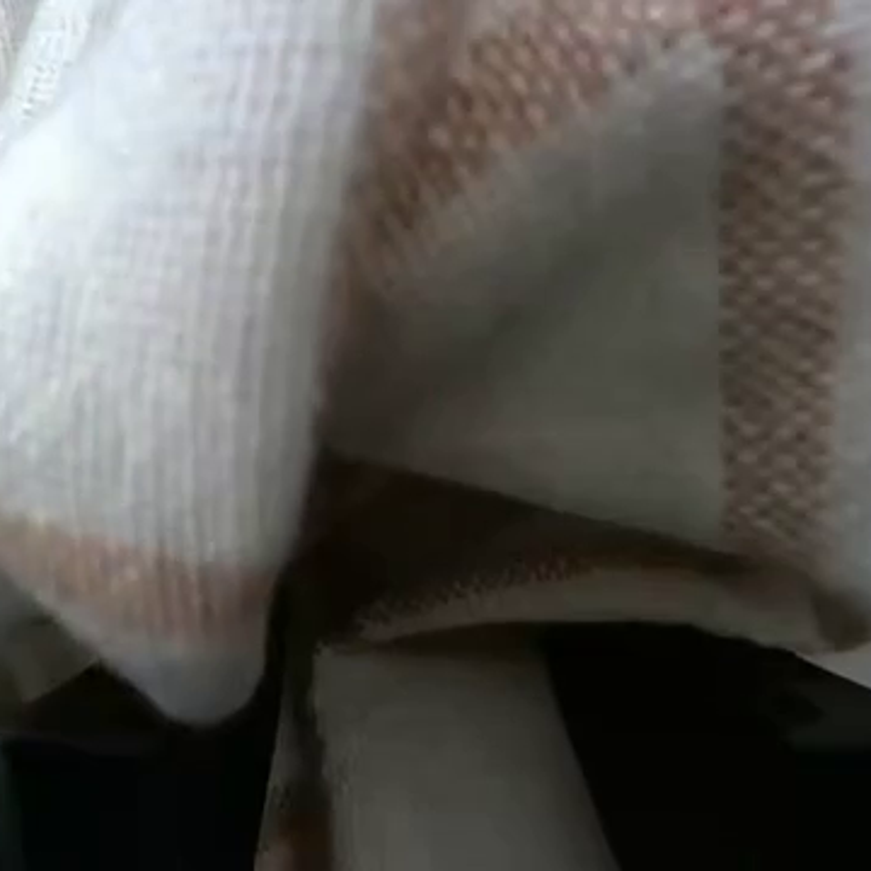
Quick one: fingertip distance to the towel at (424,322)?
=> It's 2.2 in.
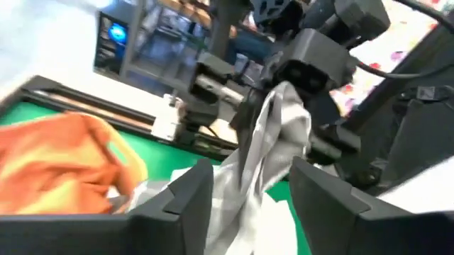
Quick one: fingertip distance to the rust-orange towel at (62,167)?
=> It's 13.1 in.
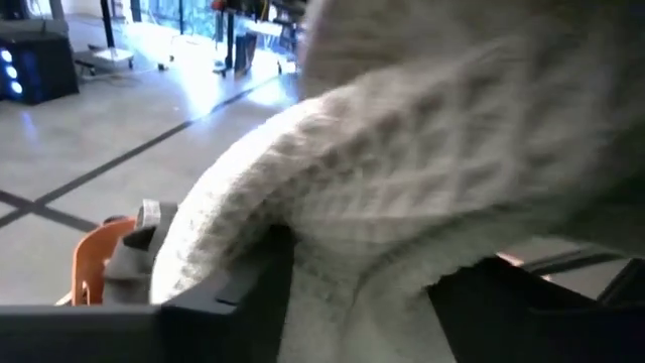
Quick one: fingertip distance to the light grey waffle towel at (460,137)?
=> It's 2.1 in.
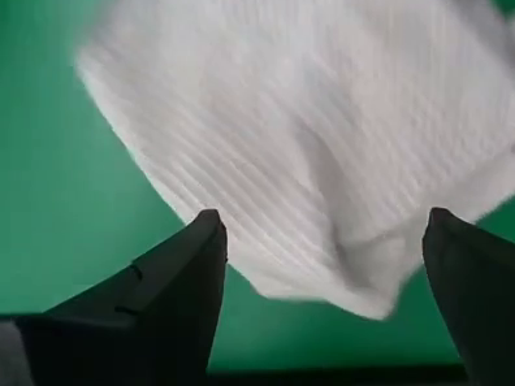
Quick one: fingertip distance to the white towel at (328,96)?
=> It's 4.8 in.
